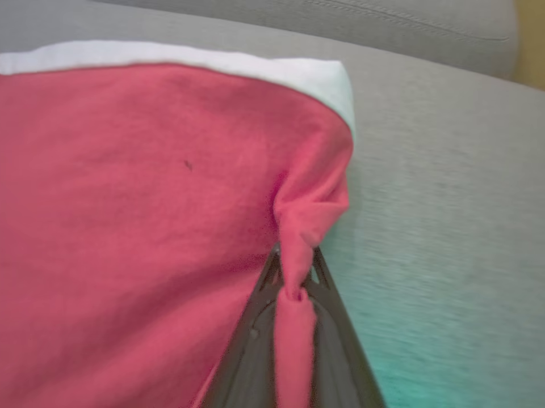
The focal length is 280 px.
- Of point (461, 51) and point (540, 119), which lies nearer to the camera? Reply in plain English.
- Point (540, 119) is closer.
- Report the depth value at point (447, 73). (Unit: cm) Reply in plain English.
- Point (447, 73) sits about 19.5 cm away.
- For the log: distance between point (12, 26) and point (461, 51), in cm? Reply in plain English.
- Best guess: 41.0 cm.
- Does the camera see point (460, 99) from a shorter distance than point (22, 14)?
- yes
